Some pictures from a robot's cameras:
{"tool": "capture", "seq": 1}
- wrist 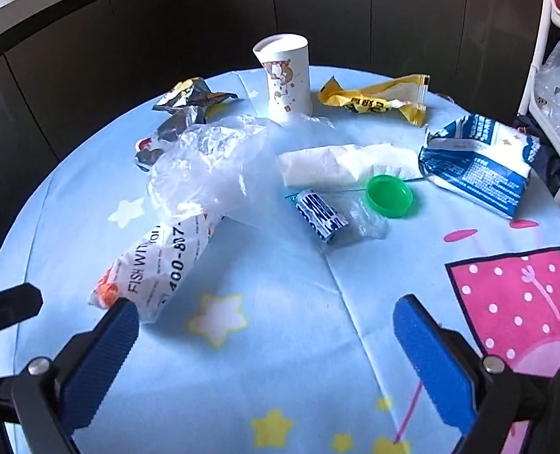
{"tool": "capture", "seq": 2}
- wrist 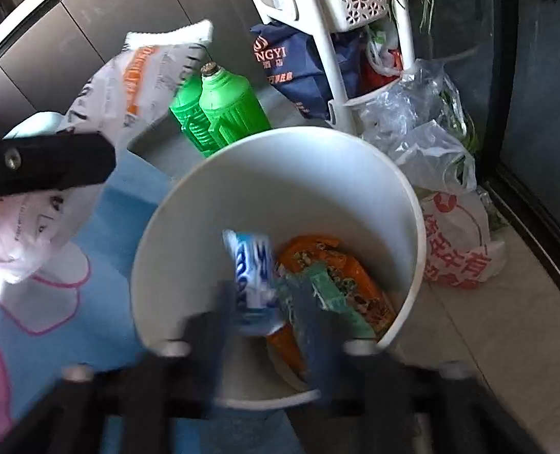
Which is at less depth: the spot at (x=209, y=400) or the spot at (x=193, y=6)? spot at (x=209, y=400)
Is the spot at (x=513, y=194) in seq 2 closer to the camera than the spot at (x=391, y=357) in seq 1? Nope
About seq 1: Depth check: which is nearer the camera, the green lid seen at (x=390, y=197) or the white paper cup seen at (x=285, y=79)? green lid
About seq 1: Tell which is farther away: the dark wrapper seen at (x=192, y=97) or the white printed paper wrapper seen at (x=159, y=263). dark wrapper
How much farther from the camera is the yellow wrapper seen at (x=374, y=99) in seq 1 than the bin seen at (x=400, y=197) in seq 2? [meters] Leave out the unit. 0.10
